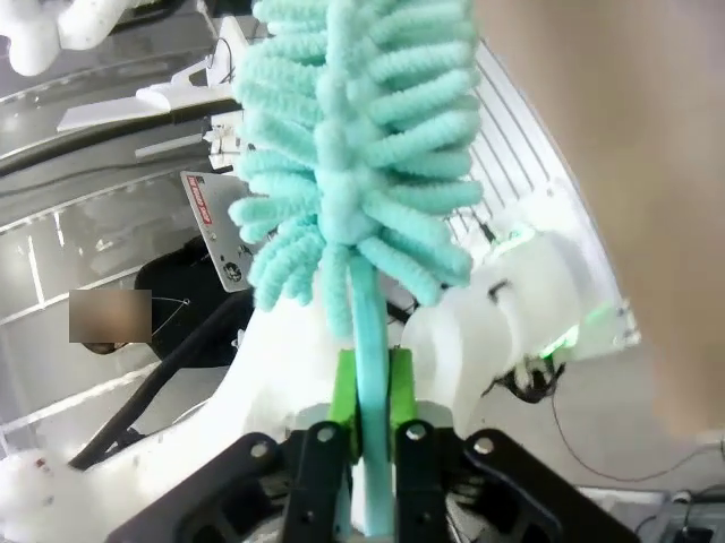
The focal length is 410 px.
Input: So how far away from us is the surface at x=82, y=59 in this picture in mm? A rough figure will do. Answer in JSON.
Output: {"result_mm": 2577}
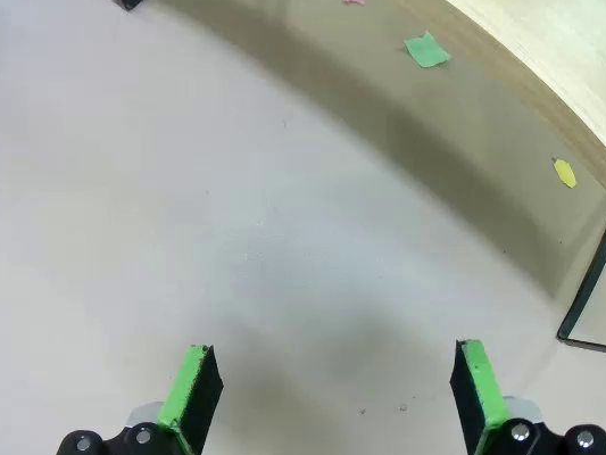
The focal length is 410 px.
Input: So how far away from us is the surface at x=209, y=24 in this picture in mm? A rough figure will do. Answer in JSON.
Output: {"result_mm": 258}
